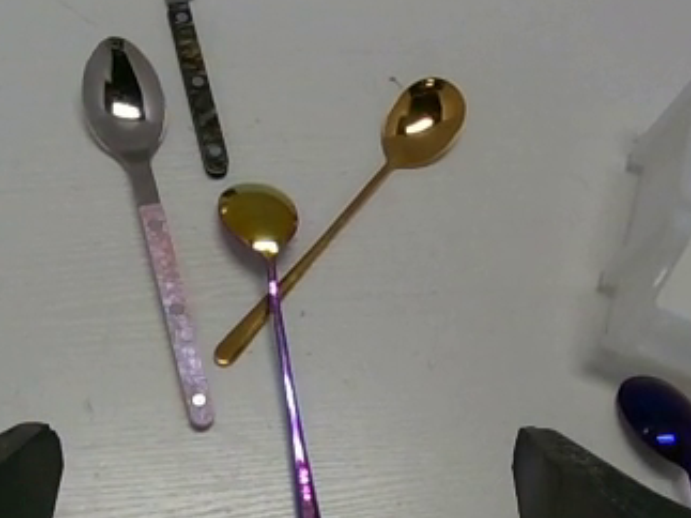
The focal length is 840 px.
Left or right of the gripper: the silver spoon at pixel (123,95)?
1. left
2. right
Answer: 1.
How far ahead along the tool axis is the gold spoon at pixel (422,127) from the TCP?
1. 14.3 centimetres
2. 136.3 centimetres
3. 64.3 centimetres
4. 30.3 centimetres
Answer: 4.
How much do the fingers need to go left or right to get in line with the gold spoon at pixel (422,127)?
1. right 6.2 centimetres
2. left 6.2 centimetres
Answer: 1.
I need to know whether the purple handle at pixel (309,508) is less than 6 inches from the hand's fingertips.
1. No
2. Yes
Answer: 1.
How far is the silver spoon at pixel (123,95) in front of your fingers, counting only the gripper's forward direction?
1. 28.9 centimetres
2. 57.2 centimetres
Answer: 1.
